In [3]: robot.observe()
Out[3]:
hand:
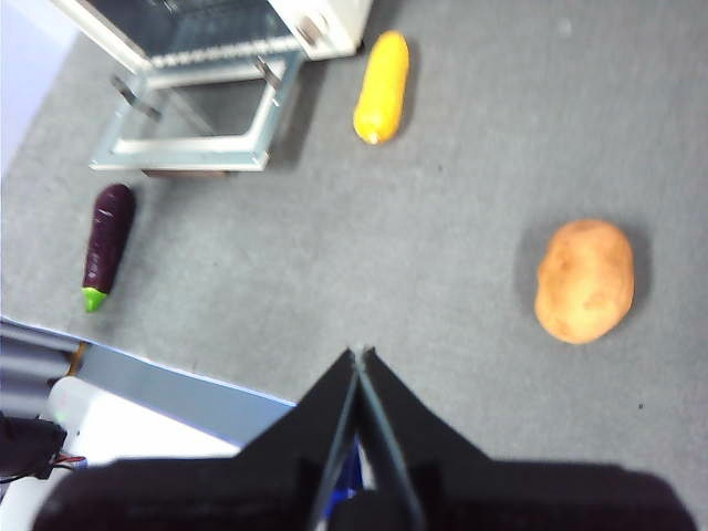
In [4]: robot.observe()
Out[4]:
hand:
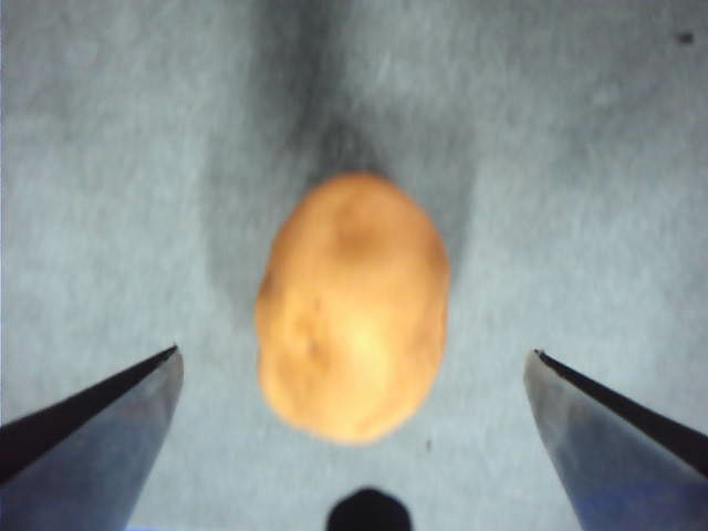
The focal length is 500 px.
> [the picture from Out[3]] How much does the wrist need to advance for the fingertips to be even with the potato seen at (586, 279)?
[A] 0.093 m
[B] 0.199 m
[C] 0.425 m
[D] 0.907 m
B
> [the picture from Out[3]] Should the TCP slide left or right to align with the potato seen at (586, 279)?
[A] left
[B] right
B
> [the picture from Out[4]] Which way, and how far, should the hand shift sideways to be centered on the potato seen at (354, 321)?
Left by 0.002 m
